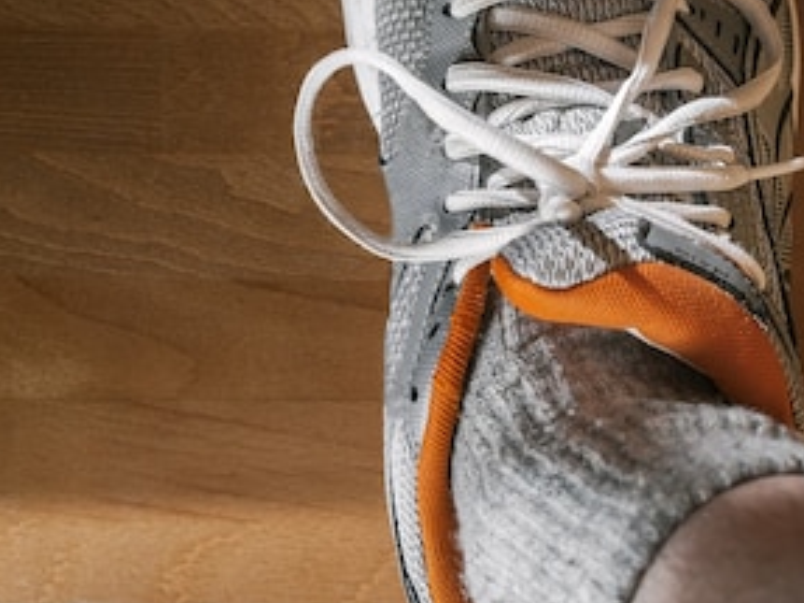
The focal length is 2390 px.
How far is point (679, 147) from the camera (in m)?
0.585
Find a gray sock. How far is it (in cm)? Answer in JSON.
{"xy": [592, 503], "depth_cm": 49.1}
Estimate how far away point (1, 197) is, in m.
0.630
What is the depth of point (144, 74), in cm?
62.8
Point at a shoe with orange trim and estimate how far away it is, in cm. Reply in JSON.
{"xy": [556, 93], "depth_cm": 59.8}
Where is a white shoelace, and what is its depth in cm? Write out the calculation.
Location: (564, 152)
Opposite edges: (301, 152), (766, 96)
Apparent span = sqrt((766 - 301)^2 + (152 - 96)^2) = 468 px
True span ≈ 11.5 cm
Distance = focal length * true span / apparent span = 2390 * 11.5 / 468 = 58.7 cm
